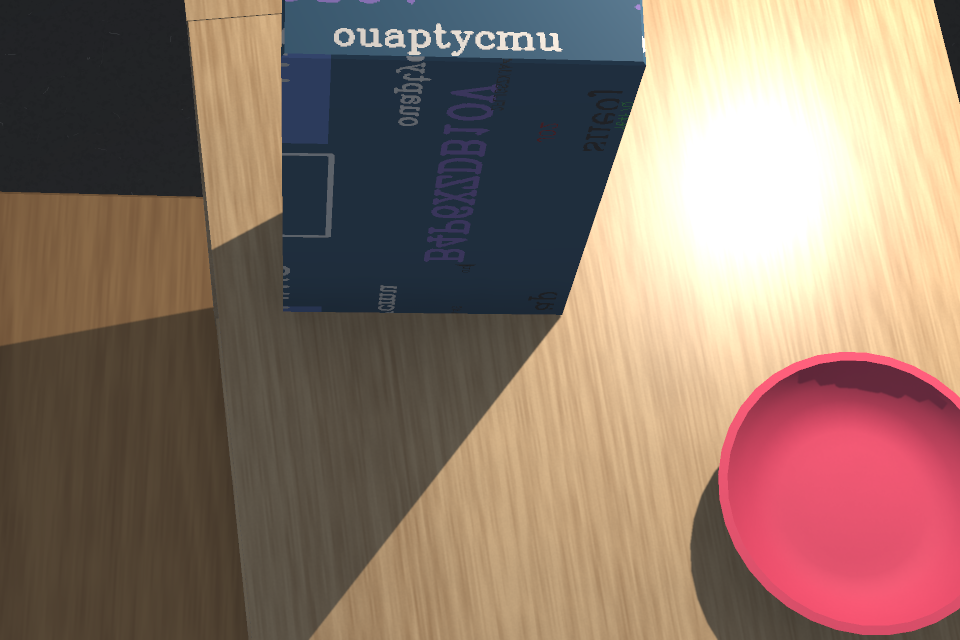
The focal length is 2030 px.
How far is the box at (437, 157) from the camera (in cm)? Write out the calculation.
Actual size ≈ 9.3 cm
Edges: (282, 157), (614, 157)
Size in pixels = 614 - 282 = 332 px
Depth = focal length × actual size / size in pixels = 2030 × 9.3 / 332 = 56.9 cm
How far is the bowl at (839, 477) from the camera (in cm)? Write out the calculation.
Actual size ≈ 9.2 cm
Edges: (839, 352), (839, 629)
Size in pixels = 629 - 352 = 277 px
Depth = focal length × actual size / size in pixels = 2030 × 9.2 / 277 = 67.4 cm
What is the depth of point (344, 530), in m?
0.651
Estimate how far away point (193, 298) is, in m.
0.991
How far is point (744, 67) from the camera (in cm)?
72.6
